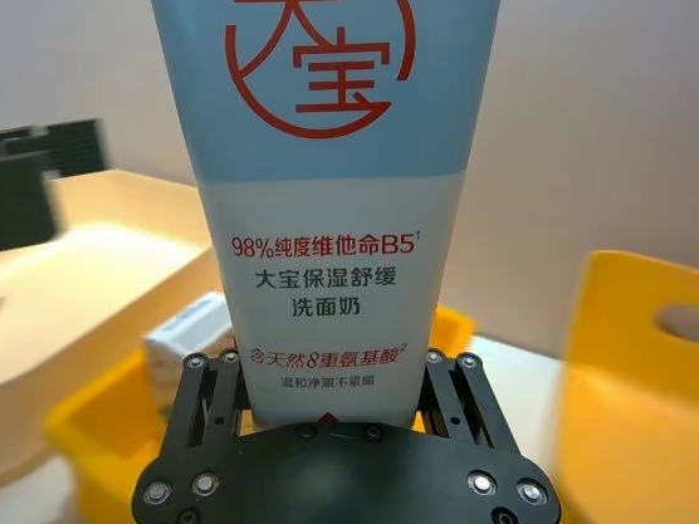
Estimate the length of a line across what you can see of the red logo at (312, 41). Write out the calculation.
Real span ~ 2.9 cm
Edge pixels: (225, 41), (415, 41)
Span in pixels = 415 - 225 = 190 px
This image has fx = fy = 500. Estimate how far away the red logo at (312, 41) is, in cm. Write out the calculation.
Depth = focal length * real span / span in pixels = 500 * 2.9 / 190 = 7.6 cm
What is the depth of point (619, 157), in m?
0.382
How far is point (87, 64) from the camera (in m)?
0.583
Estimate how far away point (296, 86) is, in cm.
7.9
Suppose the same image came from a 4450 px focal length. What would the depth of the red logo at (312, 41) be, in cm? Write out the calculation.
Depth = focal length * real span / span in pixels = 4450 * 2.9 / 190 = 67.9 cm
